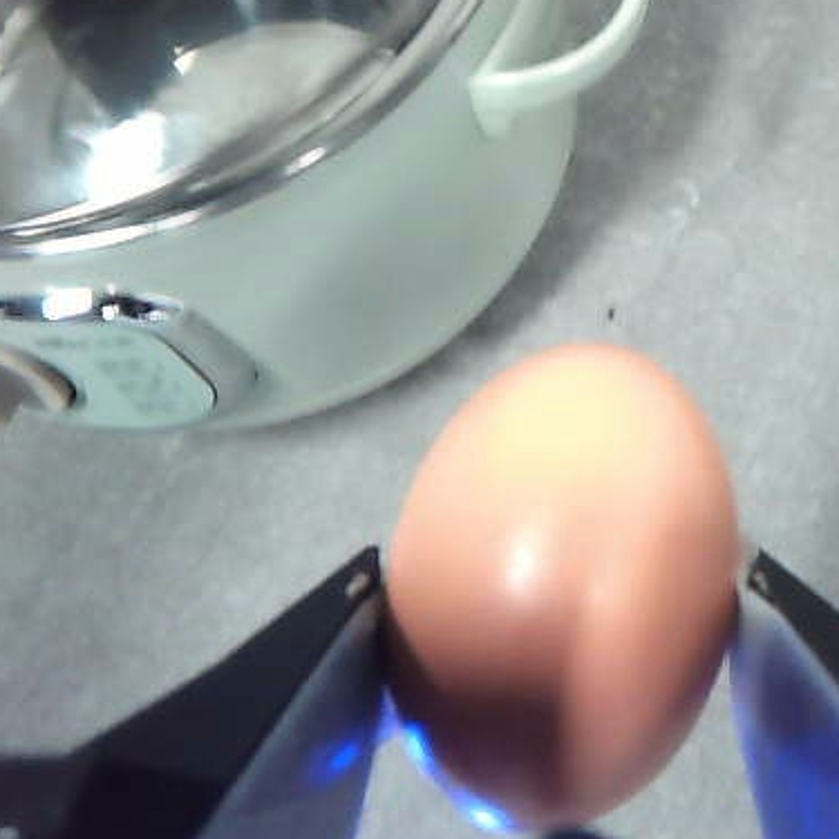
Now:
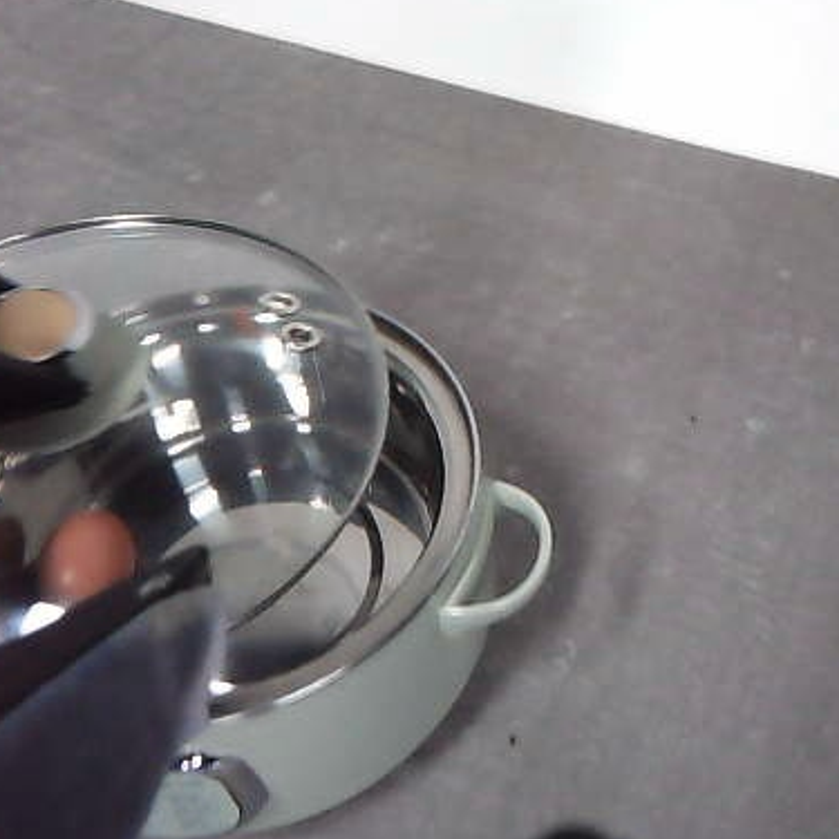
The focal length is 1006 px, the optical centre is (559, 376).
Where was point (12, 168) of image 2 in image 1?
out of view
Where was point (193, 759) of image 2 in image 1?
[115, 305]
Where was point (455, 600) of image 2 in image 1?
[493, 66]
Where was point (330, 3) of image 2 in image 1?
out of view
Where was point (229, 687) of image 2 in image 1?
[147, 204]
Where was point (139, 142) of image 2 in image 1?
out of view
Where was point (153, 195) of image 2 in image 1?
out of view
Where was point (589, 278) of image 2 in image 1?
out of view
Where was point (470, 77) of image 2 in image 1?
out of view
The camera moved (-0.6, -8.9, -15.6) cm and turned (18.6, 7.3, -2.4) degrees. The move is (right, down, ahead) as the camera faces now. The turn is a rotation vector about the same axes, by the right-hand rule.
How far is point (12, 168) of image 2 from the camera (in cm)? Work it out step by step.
Same point in image 1: out of view, so can't triangulate
Depth by eye ≈ 79.0 cm
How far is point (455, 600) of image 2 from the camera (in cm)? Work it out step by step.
Same point in image 1: (493, 66)
Lens distortion: small
With the camera's turn undone = (493, 66) rotated by (-18.6, -7.3, 2.4) degrees = (373, 395)
Shift in y = 395 − 600 = -205 px
Pixels from centre = 395 − 376 = 19 px
Depth = (focal length × move down − pixels from centre × move ahead) / shift = (1006 × (-8.9) − 19 × (-15.6)) / (-205) = (-8953.4 − (-296.4)) / (-205) = -8657 / (-205) = 42.2 cm
